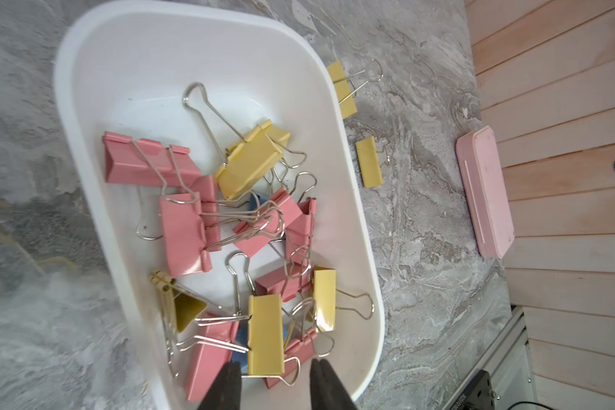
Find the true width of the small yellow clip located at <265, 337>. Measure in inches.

1.0 in

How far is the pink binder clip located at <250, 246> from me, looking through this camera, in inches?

7.2 in

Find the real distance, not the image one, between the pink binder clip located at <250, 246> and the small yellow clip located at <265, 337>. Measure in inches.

2.4 in

